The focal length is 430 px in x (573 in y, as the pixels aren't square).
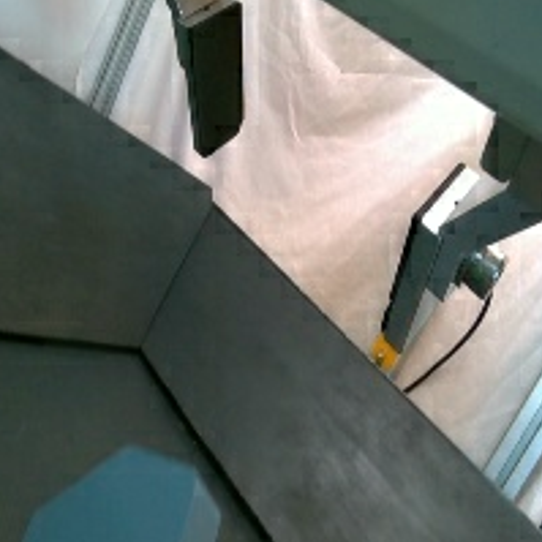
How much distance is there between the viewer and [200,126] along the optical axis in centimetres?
14.8

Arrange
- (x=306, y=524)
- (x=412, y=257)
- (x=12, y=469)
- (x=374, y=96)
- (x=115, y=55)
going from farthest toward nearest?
(x=115, y=55)
(x=374, y=96)
(x=306, y=524)
(x=12, y=469)
(x=412, y=257)

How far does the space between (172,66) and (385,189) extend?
516 millimetres

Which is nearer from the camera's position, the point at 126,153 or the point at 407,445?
the point at 407,445

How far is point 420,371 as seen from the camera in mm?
576

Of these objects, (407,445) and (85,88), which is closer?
(407,445)

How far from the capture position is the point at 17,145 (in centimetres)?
41.5

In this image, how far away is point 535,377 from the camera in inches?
20.02

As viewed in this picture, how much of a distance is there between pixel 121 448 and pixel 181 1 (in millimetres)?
324

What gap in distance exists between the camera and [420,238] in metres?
0.110

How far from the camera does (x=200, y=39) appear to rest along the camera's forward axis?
13.6cm

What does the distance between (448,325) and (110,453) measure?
435 mm

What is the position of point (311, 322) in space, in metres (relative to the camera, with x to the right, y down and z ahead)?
(0.052, 0.050, 0.539)

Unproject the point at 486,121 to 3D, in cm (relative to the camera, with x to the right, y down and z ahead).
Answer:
(29.0, -15.1, 57.9)

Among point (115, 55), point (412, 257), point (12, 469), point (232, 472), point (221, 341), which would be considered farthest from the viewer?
point (115, 55)

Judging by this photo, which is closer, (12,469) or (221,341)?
(12,469)

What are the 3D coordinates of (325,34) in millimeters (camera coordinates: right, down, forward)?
(97, -314, 770)

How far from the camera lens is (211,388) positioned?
1.591 feet

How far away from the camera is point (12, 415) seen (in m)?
0.328

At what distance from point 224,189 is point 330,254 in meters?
0.249

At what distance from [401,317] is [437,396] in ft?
1.592

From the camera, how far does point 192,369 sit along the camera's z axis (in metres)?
0.500

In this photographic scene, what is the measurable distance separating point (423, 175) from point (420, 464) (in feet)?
1.008
